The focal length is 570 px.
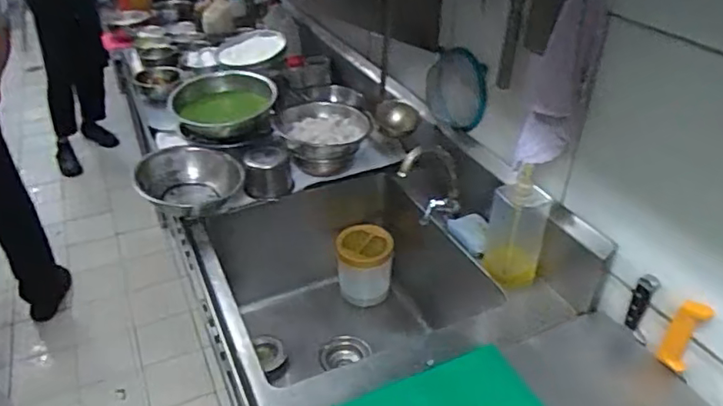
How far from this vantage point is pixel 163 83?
6.640 ft

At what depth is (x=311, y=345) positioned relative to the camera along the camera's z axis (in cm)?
165.5

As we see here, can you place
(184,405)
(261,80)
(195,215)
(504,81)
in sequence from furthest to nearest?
(184,405), (261,80), (195,215), (504,81)

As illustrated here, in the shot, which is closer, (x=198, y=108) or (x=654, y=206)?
(x=654, y=206)

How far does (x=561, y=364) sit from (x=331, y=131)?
2.767 ft

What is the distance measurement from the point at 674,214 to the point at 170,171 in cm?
114.8

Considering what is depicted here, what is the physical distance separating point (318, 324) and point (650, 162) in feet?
3.313

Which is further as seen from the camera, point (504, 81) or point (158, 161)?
point (158, 161)

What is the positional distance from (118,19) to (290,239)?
159.7cm

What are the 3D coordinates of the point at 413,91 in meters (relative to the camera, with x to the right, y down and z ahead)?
(0.143, -0.309, 1.579)

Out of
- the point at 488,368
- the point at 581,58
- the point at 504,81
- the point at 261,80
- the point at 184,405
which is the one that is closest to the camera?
the point at 488,368

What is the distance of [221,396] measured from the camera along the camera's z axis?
2.211 meters

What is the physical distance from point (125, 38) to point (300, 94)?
112.4 centimetres

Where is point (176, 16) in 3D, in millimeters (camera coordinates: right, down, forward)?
(-790, -797, 2447)

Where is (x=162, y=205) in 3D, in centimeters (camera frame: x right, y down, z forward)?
(-45.3, 0.6, 130.4)

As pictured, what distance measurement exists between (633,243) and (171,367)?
6.360ft

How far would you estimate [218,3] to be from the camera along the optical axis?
92.98 inches

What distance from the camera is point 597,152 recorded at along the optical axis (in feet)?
3.463

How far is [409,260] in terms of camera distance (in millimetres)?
1722

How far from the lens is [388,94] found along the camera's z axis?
1.727 m

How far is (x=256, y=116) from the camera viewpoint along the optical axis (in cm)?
150.4

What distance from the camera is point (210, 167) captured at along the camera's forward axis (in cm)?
145.9

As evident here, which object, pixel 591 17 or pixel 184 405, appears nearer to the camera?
pixel 591 17
